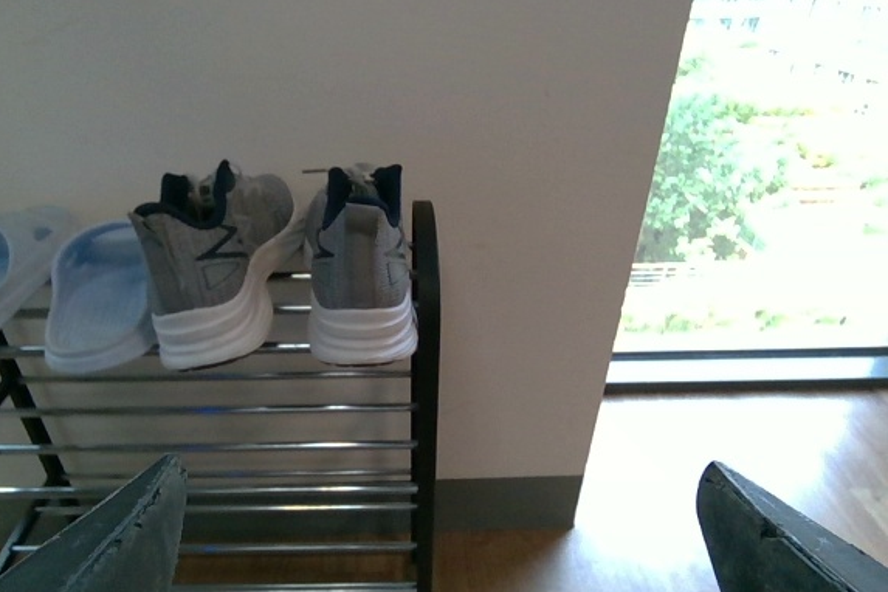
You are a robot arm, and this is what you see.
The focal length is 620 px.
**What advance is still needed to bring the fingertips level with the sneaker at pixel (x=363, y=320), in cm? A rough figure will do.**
About 30 cm.

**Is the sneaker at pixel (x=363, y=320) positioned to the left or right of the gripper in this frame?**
Left.

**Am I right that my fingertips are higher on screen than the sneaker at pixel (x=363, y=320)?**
No.

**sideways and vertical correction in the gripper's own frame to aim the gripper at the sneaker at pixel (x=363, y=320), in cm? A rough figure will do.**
Left 3 cm, down 13 cm.

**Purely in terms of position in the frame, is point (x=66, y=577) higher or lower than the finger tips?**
Lower.

